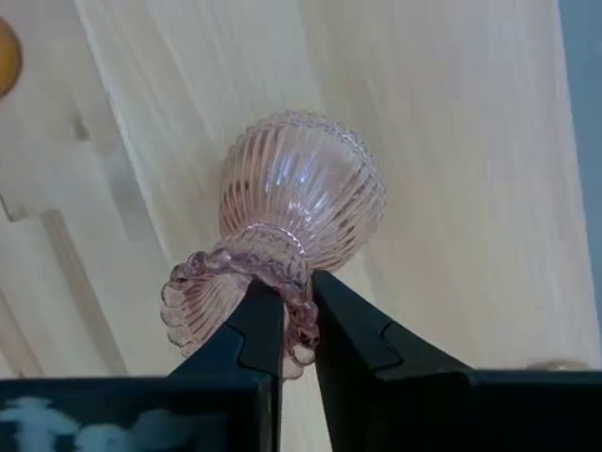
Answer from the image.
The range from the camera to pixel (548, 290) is 21 cm.
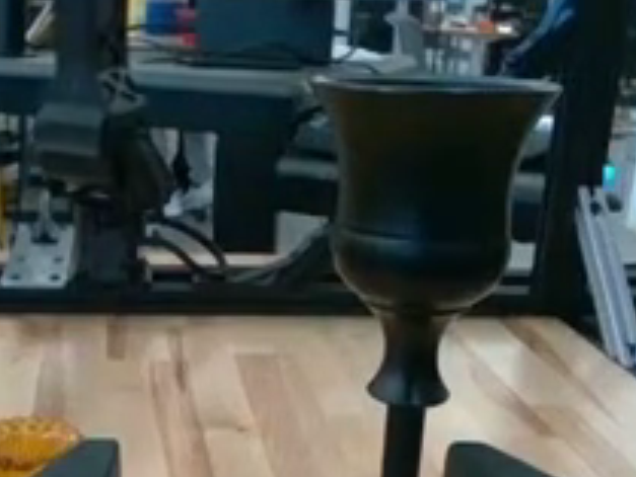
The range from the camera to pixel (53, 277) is 79 cm.
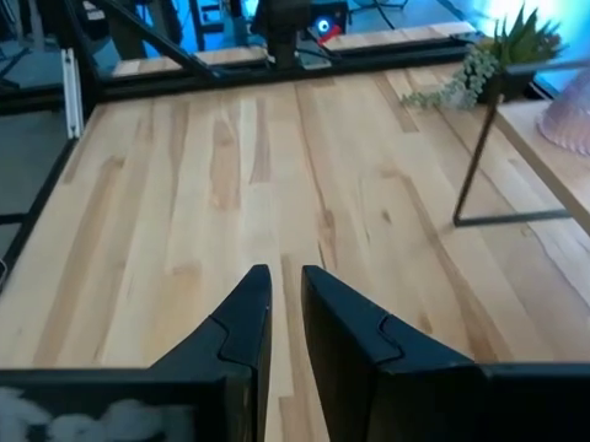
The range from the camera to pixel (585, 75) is 31 cm.
